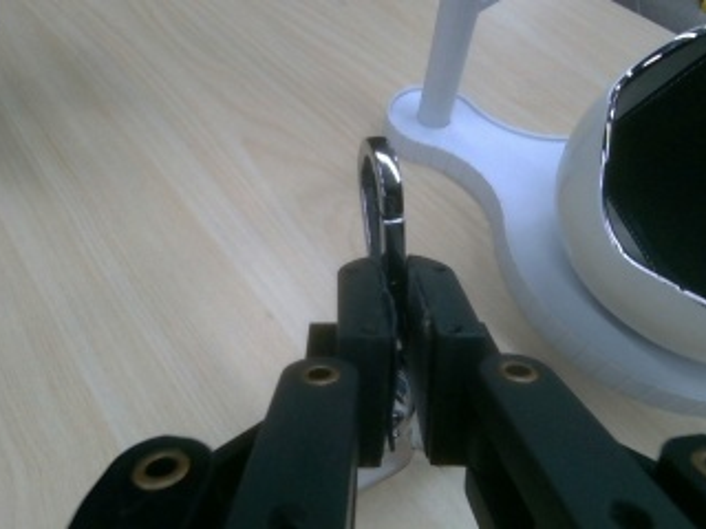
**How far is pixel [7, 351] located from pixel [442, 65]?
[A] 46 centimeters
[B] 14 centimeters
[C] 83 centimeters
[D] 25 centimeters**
D

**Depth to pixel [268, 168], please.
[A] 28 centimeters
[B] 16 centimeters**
A

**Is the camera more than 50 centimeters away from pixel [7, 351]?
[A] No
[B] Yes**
A

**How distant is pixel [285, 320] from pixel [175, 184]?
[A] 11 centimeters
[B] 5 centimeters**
A

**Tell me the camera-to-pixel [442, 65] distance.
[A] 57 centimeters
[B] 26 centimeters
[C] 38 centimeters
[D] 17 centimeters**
B

